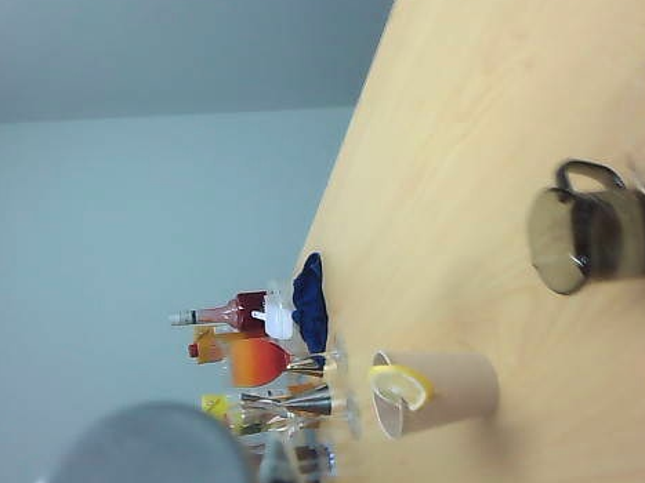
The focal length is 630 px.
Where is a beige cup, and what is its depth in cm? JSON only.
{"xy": [463, 380], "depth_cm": 54.0}
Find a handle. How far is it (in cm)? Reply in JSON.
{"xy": [586, 169], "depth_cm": 36.7}
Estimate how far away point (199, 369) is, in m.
2.363
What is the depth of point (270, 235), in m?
2.639
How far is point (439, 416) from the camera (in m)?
0.535
